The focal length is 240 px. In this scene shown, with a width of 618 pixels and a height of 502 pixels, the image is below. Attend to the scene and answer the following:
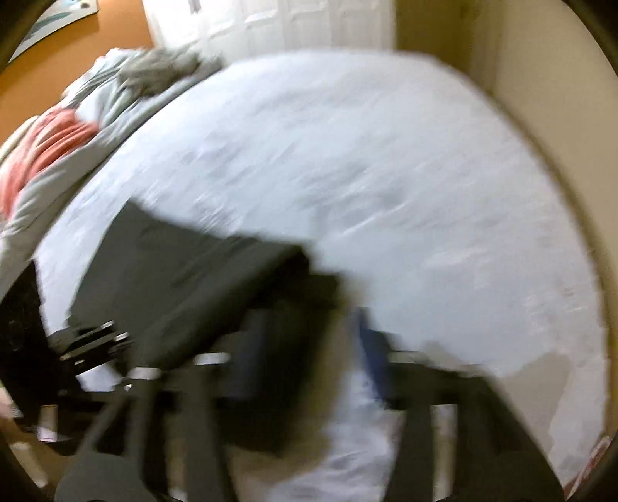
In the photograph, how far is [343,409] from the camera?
0.143 m

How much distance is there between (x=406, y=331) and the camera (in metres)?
0.170

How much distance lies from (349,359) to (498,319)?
14.5cm

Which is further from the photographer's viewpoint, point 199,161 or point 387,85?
point 387,85

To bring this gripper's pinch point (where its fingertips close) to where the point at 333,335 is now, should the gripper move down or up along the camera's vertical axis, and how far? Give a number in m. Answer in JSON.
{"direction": "down", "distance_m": 0.028}

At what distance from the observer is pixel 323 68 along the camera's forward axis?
678 mm

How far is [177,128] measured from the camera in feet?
1.690

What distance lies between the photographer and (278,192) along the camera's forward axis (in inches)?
11.20

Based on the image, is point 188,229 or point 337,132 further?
point 337,132

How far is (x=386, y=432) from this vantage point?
128mm

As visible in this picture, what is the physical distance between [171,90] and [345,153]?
1.050 m

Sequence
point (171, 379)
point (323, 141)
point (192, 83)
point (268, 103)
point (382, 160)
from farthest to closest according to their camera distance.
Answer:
point (192, 83)
point (268, 103)
point (323, 141)
point (382, 160)
point (171, 379)

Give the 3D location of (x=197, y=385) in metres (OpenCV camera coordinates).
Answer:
(-0.036, 0.043, 0.061)

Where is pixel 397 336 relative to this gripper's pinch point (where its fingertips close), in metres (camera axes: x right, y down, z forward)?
(0.068, 0.030, 0.040)

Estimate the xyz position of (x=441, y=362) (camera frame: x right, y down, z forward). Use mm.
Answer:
(103, 86, 151)

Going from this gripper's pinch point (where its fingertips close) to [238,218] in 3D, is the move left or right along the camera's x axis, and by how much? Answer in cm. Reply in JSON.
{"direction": "left", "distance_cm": 8.3}

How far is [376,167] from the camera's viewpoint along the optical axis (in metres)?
0.292

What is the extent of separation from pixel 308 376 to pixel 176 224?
0.229 m

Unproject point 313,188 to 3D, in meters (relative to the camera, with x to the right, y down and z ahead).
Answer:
(0.004, -0.076, 0.280)

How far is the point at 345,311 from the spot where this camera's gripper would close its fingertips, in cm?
6.6

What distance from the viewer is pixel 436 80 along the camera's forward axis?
0.565 metres

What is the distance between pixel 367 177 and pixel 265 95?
453mm

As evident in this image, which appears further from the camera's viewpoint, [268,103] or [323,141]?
[268,103]

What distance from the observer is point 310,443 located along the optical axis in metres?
0.130

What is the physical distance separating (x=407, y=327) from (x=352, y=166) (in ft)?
0.702

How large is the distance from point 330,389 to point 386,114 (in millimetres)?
455

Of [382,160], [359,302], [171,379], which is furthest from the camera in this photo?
[382,160]
